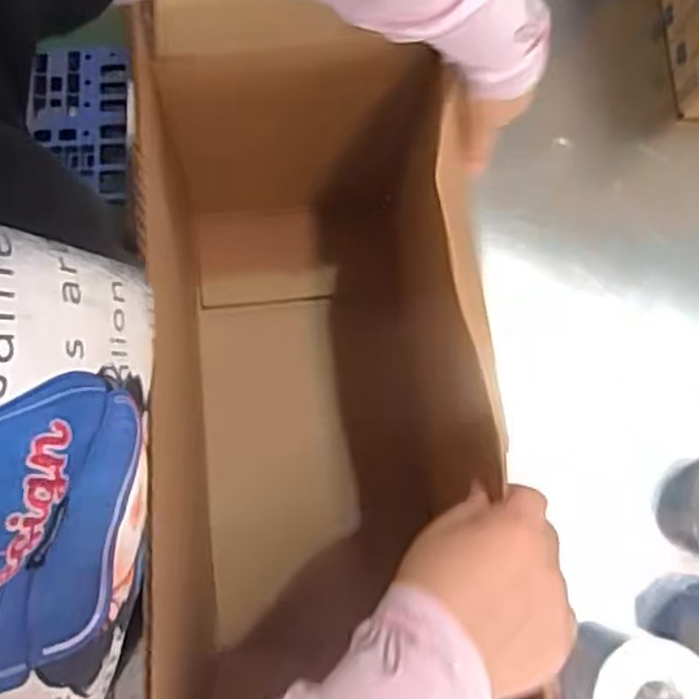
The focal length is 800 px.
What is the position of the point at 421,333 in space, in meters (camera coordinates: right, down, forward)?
(0.065, -0.022, 0.766)

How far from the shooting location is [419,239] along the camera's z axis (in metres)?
0.75

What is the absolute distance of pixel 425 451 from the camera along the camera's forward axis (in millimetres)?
753

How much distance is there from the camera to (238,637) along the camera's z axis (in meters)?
0.72

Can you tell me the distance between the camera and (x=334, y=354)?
0.78 m

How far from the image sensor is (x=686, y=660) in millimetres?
655

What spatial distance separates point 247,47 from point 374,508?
0.43m

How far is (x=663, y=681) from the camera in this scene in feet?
2.13

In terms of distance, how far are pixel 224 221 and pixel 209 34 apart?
0.30 metres

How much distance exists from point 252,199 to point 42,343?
22.09 inches

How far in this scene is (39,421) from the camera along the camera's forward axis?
22.5 centimetres

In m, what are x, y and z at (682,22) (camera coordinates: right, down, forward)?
(0.347, -0.347, 0.813)

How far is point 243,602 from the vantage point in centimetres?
72.6

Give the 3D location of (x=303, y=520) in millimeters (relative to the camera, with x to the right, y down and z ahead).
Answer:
(-45, 146, 746)

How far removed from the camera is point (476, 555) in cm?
41.3

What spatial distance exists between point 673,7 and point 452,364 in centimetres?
46.4
